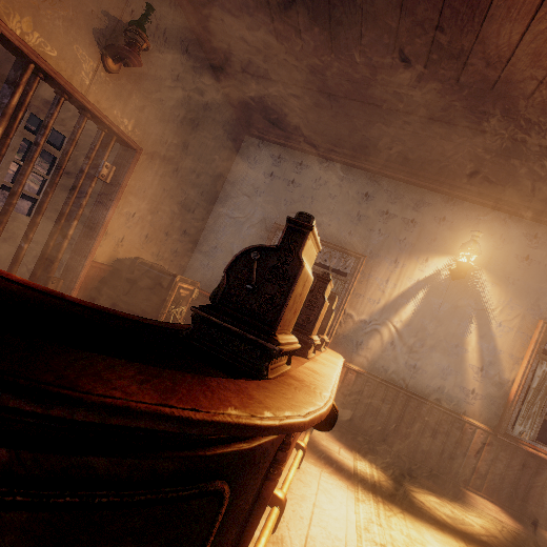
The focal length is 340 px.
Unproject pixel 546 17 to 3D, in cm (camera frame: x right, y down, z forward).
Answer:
(200, -187, 257)

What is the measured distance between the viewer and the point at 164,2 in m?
3.57

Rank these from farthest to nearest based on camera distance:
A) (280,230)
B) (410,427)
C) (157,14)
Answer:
1. (280,230)
2. (410,427)
3. (157,14)

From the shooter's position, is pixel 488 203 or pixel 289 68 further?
pixel 488 203

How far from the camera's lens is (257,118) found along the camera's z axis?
573cm

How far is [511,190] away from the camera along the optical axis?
468 centimetres

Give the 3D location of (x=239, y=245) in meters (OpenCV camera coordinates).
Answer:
(-0.58, -0.45, 5.69)

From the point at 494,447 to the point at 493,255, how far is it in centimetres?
261

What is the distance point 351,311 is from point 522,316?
227 cm

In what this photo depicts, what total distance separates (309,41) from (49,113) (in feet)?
8.74

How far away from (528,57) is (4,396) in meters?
3.99

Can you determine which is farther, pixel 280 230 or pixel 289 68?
pixel 280 230

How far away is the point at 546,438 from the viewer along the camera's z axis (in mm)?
5481

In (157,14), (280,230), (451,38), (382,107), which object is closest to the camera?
(451,38)

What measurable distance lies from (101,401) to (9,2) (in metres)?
3.20

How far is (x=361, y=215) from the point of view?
17.5ft

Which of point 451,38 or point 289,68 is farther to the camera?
point 289,68

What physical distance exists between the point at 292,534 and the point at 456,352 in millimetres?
3685

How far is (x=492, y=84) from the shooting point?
3272 millimetres

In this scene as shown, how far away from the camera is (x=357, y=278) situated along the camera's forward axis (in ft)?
16.7

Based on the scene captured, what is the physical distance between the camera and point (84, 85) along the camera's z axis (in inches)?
122

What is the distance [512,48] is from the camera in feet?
9.46

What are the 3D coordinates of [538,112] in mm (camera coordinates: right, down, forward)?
(2557, -1551, 3340)
